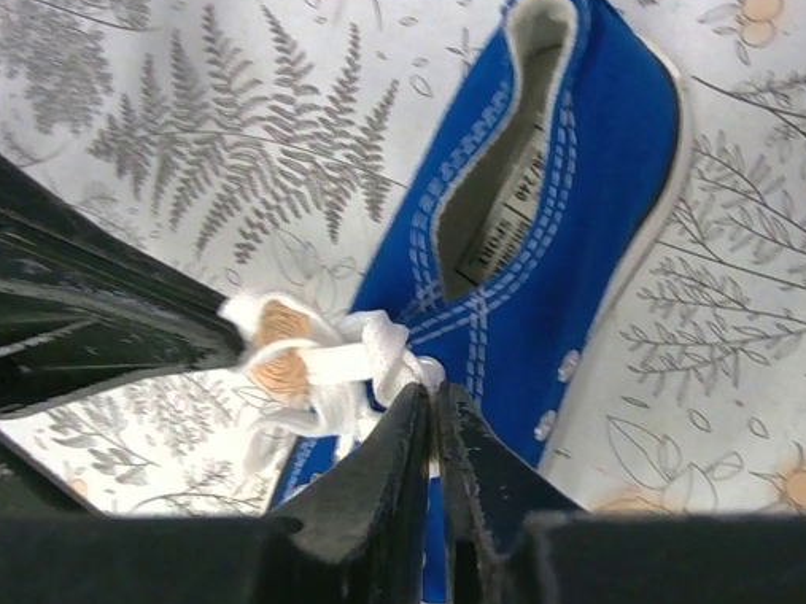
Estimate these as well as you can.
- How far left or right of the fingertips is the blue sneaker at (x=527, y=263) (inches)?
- Right 0.9 inches.
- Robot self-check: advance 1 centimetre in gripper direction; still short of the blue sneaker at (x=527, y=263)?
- Yes.
